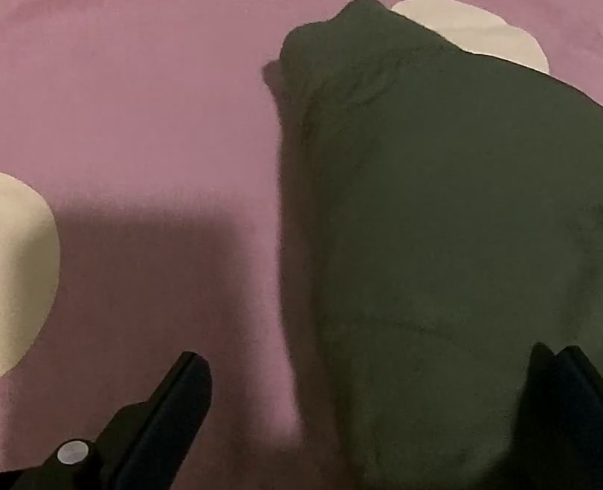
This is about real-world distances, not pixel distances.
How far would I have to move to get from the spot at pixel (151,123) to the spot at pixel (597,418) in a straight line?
~7.4 inches
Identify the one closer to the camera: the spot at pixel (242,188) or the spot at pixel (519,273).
the spot at pixel (519,273)
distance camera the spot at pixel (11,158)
~6.5 inches
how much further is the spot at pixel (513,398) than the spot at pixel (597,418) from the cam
~0.9 inches
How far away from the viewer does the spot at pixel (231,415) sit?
~5.1 inches
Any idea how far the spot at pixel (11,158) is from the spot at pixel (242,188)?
~4.2 inches
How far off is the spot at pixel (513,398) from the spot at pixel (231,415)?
~3.2 inches
